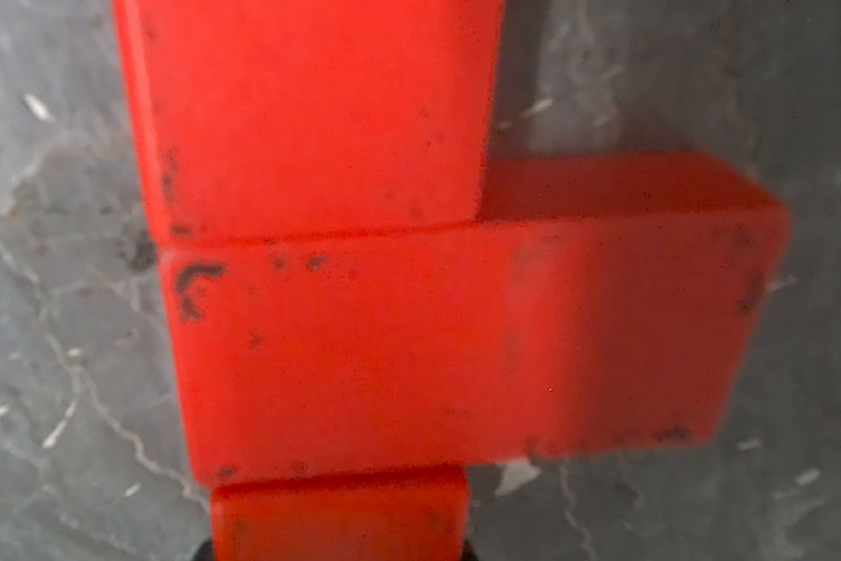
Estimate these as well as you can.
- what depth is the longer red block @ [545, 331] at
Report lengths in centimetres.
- 6.6 centimetres.
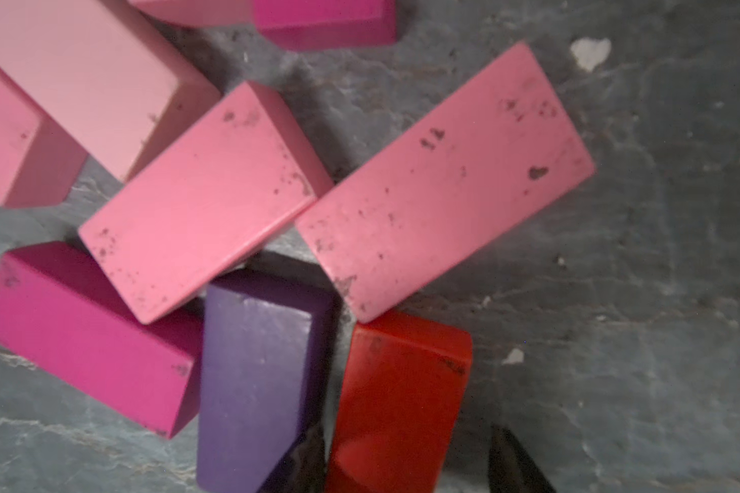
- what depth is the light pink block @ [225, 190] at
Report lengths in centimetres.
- 7.9 centimetres.
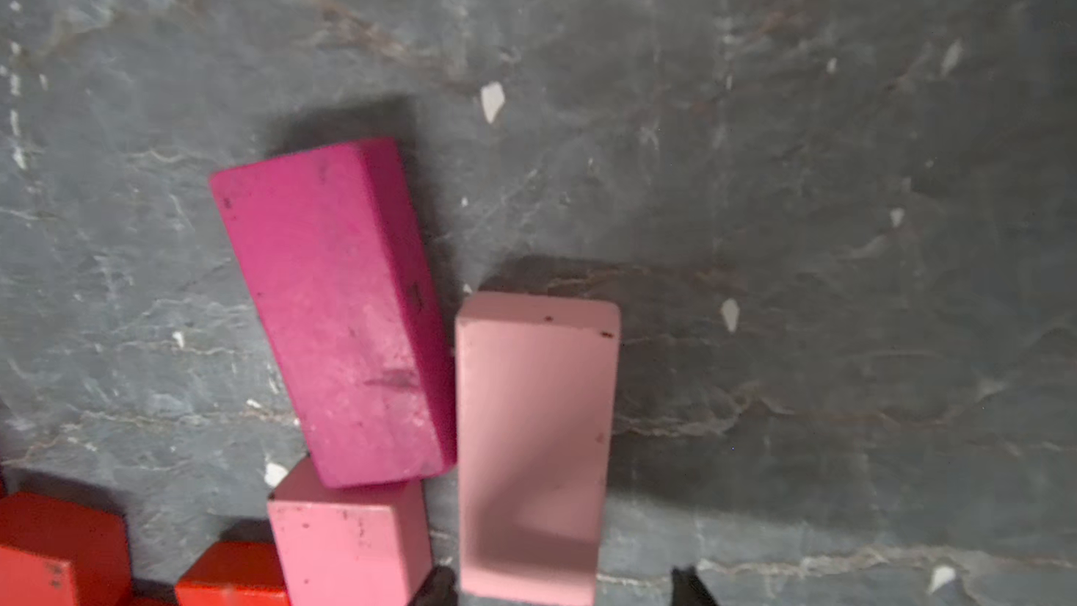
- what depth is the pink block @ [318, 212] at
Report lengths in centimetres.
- 8.3 centimetres.
